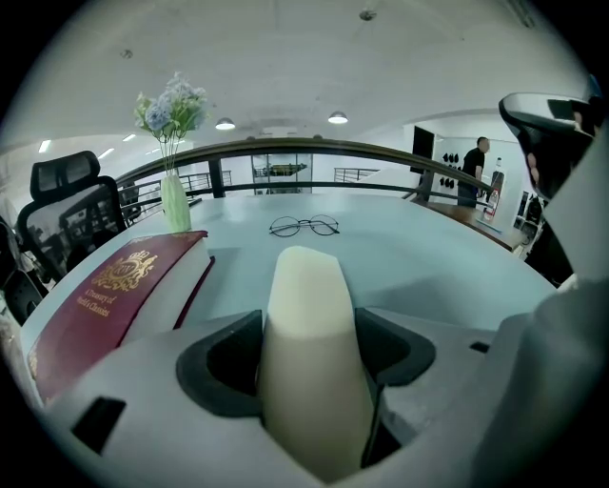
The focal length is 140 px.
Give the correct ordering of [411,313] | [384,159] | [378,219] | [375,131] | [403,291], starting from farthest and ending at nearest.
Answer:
[375,131] → [384,159] → [378,219] → [403,291] → [411,313]

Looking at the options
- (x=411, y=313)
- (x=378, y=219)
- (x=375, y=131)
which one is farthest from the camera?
(x=375, y=131)

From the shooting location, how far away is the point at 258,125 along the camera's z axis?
4485 millimetres

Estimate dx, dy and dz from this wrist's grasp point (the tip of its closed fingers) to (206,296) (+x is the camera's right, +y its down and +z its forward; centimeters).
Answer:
(-11.3, 0.5, 1.6)

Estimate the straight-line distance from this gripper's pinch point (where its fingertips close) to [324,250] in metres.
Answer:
0.110

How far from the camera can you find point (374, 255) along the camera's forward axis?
19.6 centimetres

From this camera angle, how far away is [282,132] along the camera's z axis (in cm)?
470.7

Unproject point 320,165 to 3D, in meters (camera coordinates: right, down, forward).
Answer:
(0.620, -3.506, 6.173)

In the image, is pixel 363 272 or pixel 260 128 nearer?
pixel 363 272

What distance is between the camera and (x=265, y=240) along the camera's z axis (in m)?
0.236

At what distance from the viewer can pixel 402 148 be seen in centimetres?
289.0

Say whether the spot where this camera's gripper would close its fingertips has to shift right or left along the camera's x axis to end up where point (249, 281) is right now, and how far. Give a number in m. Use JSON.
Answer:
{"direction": "left", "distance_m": 0.071}

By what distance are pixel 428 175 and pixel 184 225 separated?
4.404 feet

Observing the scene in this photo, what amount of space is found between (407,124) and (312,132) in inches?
149.89

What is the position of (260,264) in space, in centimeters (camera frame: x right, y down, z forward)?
(-6.0, 3.0, 17.8)

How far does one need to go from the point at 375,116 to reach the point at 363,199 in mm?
4430

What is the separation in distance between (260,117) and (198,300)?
620.9 cm

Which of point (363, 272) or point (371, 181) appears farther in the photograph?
point (371, 181)

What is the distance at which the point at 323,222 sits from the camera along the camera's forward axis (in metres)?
0.308

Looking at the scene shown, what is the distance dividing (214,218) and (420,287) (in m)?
0.444

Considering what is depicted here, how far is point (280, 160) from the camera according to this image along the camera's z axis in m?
6.066

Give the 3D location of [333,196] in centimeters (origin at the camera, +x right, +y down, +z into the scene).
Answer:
(11.5, -19.1, 59.9)

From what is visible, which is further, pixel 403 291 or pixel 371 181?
pixel 371 181

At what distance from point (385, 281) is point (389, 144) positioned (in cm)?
470.7

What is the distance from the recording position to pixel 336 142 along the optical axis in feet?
2.114

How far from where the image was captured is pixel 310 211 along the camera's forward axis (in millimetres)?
390
